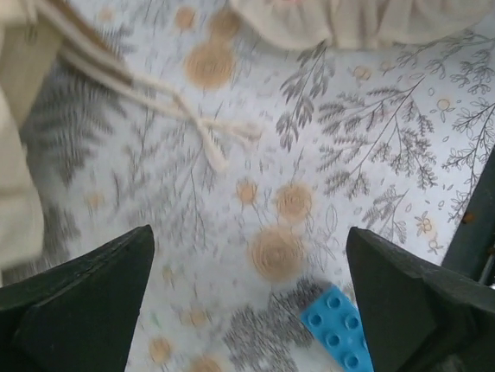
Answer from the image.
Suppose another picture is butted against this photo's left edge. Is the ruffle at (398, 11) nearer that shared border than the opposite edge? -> no
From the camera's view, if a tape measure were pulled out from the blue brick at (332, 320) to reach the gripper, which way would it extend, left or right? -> left
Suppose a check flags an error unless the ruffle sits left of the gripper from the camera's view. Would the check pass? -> no
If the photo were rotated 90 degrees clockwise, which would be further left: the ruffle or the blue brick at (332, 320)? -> the blue brick
